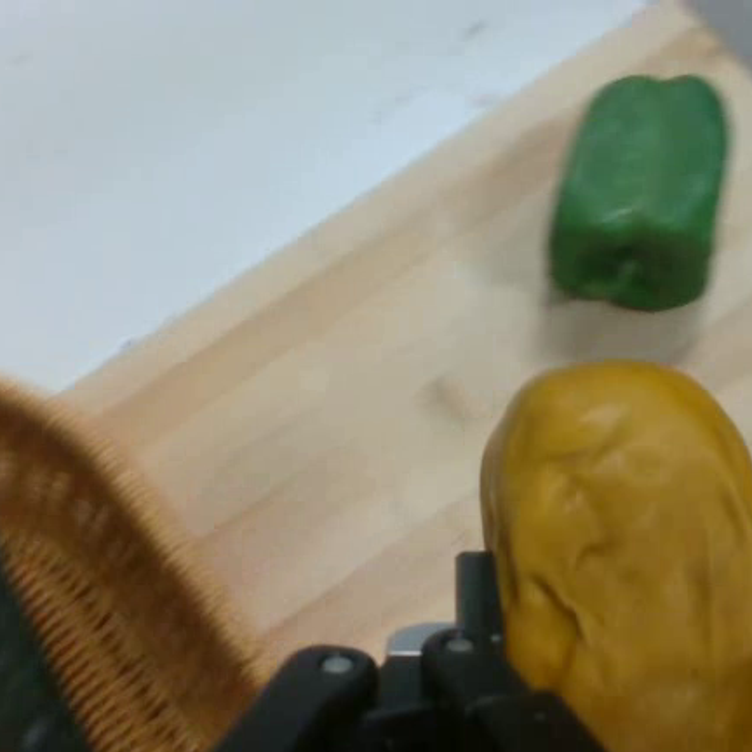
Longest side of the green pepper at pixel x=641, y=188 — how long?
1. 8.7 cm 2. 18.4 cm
1
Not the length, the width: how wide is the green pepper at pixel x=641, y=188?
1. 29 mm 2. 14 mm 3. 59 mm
3
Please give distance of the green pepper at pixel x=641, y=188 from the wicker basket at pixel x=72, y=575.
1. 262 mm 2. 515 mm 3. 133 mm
1
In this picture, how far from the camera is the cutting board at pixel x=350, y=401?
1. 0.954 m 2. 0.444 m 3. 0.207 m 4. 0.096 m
2
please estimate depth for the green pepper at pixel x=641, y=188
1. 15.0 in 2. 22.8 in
1
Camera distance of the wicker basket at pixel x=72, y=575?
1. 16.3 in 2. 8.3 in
1
